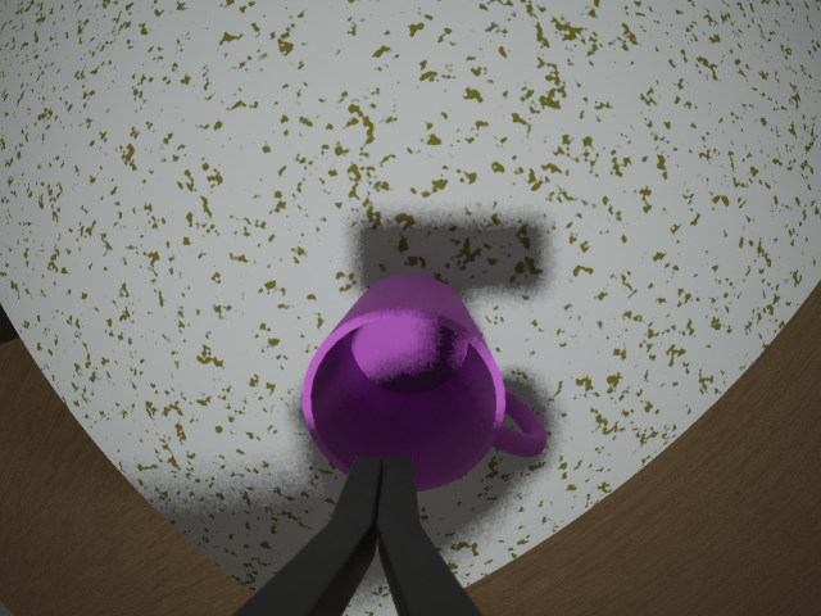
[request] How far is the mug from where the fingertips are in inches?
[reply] 5 inches
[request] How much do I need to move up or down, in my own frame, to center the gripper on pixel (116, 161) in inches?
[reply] 4 inches up
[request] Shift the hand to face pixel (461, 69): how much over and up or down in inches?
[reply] 1 inch to the right / 6 inches up
